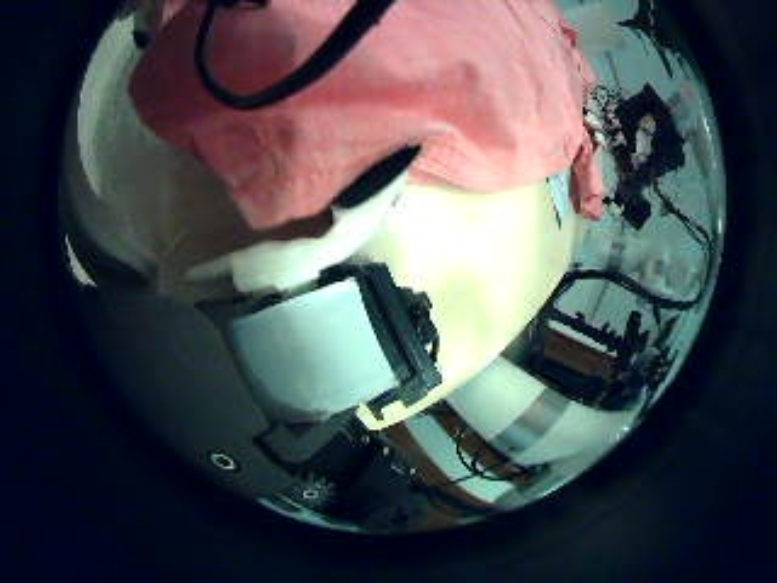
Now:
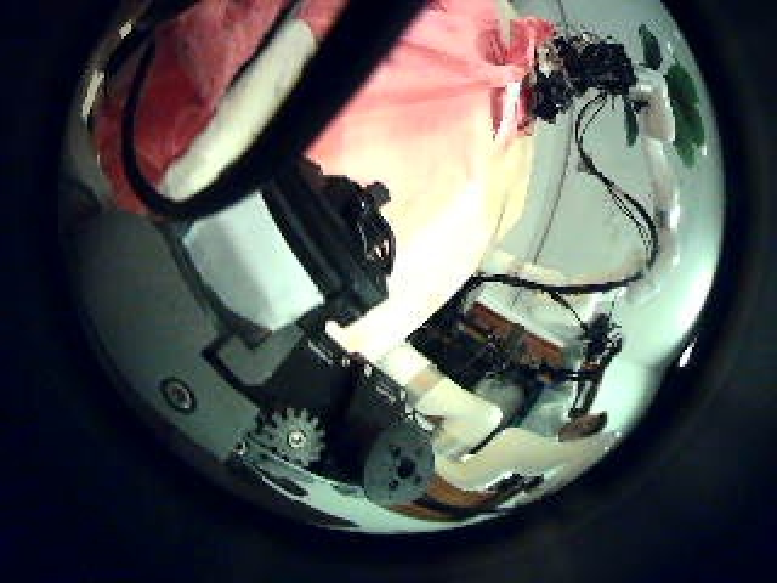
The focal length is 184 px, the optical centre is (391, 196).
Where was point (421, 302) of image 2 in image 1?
[540, 271]
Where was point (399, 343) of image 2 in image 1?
[496, 361]
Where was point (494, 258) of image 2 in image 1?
[590, 240]
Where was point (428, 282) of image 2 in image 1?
[552, 227]
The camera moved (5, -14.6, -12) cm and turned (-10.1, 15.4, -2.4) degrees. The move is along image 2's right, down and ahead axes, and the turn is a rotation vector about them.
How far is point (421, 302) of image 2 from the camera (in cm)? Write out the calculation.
In image 1: (540, 271)
Lens distortion: too large to triangulate
Estimated depth ≈ 31.6 cm
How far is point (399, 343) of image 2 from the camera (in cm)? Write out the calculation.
In image 1: (496, 361)
Lens distortion: too large to triangulate
Estimated depth ≈ 32.3 cm
